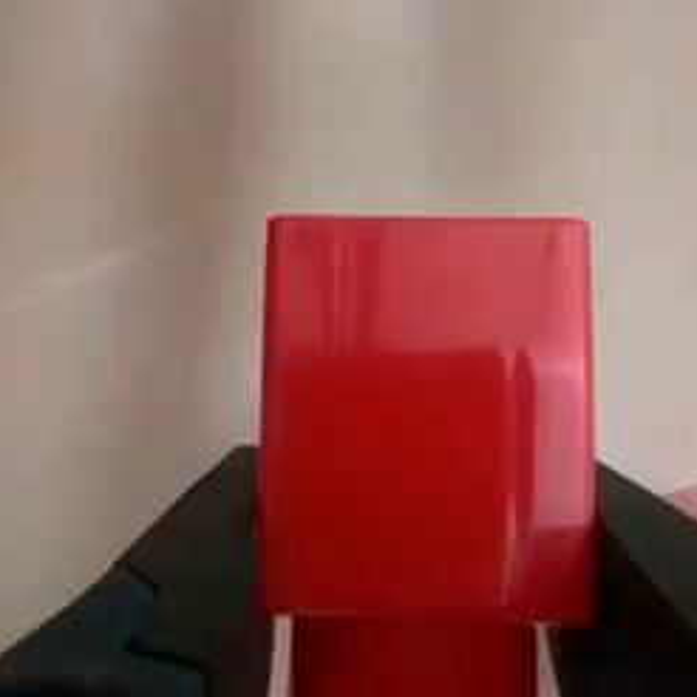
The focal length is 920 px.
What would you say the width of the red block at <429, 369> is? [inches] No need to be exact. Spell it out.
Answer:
one inch
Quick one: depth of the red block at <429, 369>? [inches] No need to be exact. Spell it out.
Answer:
three inches
